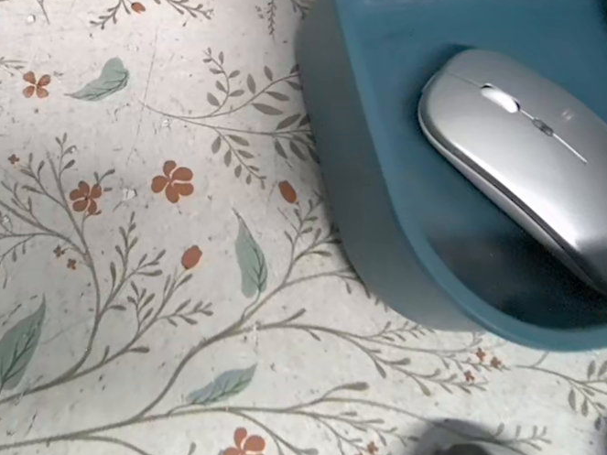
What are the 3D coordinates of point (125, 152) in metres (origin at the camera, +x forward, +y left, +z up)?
(0.239, 0.071, 0.028)

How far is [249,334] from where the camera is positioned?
0.244 metres

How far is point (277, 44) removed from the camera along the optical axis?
27.7cm

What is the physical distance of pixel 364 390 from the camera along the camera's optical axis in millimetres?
257

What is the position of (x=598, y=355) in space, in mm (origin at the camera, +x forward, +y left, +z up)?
(300, -110, -44)

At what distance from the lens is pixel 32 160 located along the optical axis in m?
0.224

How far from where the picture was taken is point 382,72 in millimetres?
289

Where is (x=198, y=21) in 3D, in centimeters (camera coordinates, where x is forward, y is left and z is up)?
(26.5, 4.6, 8.6)

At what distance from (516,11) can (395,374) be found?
176 mm

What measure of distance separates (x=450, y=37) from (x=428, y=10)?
0.051ft

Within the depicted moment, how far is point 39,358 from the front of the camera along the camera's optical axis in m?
0.212

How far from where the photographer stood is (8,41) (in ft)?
0.752

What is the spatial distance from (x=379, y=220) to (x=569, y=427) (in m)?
0.122

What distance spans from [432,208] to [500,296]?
4.0cm

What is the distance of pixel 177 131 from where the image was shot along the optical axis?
25.0 cm

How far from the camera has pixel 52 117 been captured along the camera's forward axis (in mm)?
230
